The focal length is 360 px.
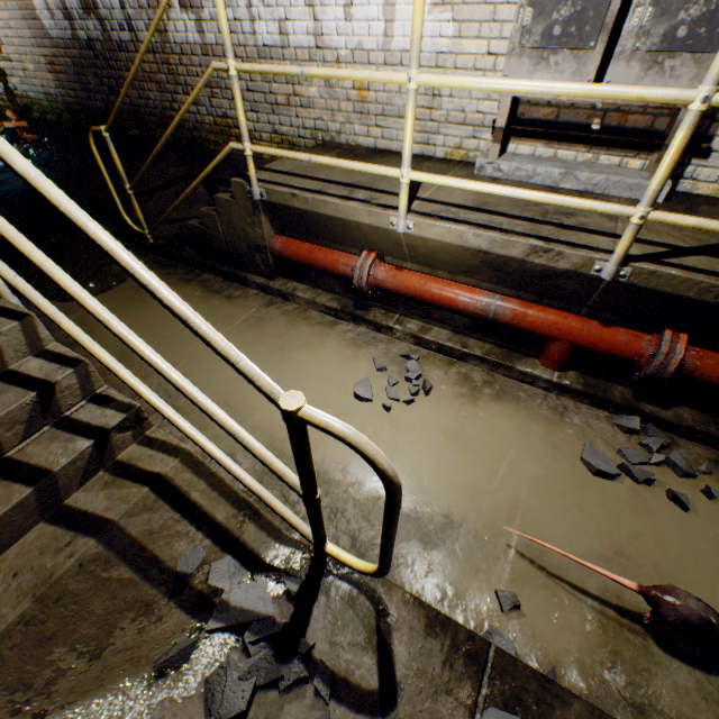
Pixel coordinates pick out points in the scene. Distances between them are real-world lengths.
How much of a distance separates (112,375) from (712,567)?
3796mm

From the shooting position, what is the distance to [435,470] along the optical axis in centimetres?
213

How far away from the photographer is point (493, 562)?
177 centimetres

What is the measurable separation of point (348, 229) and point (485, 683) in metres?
2.67

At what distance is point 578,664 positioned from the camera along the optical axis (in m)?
1.49

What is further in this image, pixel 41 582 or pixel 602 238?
pixel 602 238

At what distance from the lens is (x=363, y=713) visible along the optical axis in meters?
1.27

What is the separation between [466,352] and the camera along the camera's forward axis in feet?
8.89

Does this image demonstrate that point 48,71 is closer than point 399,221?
No

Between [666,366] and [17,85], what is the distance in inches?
365

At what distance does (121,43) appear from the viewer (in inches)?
169

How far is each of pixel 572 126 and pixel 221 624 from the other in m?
3.79

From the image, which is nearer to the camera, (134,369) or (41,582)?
(41,582)

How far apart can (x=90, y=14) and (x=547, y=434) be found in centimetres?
662

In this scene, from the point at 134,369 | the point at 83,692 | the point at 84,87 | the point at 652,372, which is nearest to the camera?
the point at 83,692

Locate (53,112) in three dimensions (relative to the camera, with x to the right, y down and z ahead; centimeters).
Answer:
(-488, -393, 573)

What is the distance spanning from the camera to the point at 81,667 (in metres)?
1.23

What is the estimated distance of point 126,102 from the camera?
4.84 m

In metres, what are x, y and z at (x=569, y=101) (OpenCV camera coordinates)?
(1.52, -1.87, 2.60)

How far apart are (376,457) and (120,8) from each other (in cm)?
587

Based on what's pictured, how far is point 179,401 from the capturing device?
8.24ft

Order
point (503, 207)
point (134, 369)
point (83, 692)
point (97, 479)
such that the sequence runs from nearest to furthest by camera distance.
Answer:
point (83, 692)
point (97, 479)
point (503, 207)
point (134, 369)

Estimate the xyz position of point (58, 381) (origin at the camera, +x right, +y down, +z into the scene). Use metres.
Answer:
(-1.29, 0.09, 1.55)
